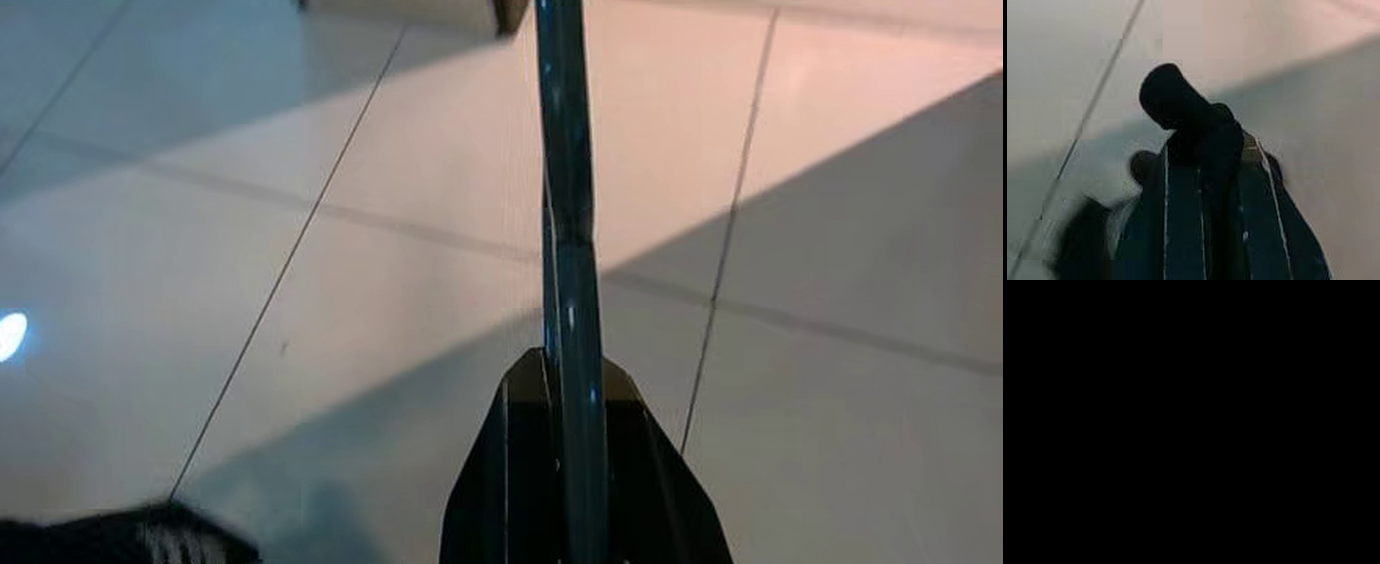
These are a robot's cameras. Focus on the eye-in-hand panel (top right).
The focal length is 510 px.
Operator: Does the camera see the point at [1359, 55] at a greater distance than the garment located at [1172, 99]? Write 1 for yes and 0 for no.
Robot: 1
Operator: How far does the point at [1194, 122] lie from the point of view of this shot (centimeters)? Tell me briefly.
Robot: In camera coordinates, the point at [1194, 122] has a depth of 8.9 centimeters.
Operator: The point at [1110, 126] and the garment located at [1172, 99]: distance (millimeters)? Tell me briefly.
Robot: The point at [1110, 126] and the garment located at [1172, 99] sit about 606 millimeters from each other.
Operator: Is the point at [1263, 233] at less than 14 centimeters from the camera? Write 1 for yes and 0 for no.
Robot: 1
